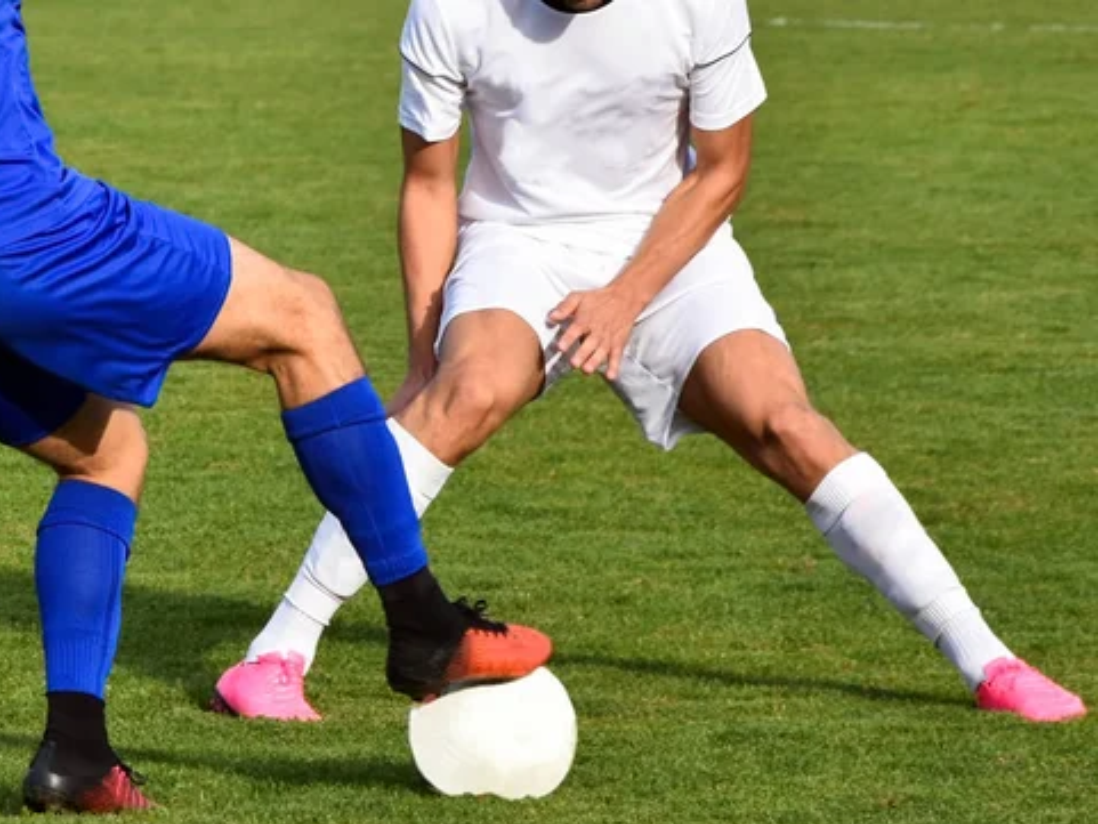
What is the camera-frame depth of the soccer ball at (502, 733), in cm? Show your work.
Opposite edges: (407, 733), (578, 733)
Actual size across the view ≈ 31.1 cm
Apparent size = 578 - 407 = 171 px
Focal length ≈ 5570 px
Distance = focal length * actual size / apparent size = 5570 * 31.1 / 171 = 1013.0 cm
